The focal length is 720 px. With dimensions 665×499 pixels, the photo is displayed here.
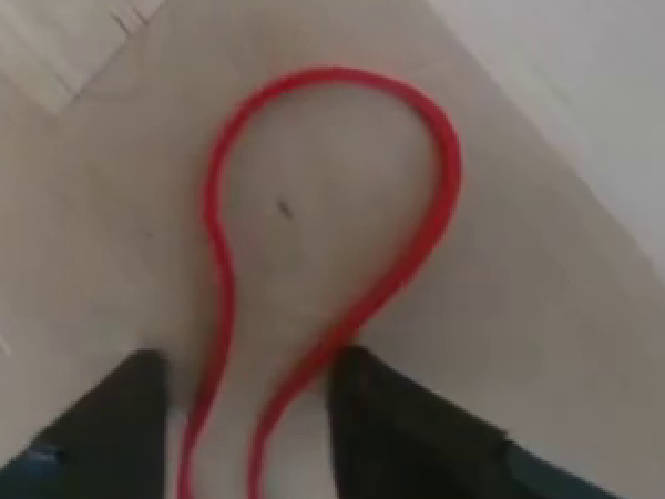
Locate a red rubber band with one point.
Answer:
[335, 191]

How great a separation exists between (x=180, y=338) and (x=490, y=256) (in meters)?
0.046

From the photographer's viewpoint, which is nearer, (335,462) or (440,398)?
(440,398)

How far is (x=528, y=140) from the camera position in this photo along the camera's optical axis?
0.343 feet

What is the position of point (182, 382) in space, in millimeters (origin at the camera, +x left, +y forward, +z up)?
(22, 106, -20)

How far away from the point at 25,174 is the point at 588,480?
0.077 meters

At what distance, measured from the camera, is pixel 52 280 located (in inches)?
3.93

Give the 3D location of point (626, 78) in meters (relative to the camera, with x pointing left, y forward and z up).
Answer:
(-0.038, 0.104, 0.022)

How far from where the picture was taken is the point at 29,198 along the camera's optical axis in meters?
0.096

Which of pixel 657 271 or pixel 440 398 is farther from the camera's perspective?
pixel 657 271

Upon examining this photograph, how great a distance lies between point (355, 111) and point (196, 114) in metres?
0.022

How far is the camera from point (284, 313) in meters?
0.106

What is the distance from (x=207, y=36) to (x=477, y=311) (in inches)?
2.14

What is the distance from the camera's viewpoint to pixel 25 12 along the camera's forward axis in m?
0.090

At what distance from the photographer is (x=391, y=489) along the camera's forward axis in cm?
9.4

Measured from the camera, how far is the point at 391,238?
10.5 cm

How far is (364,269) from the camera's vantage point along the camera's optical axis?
10.6 centimetres

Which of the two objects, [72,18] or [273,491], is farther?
[273,491]
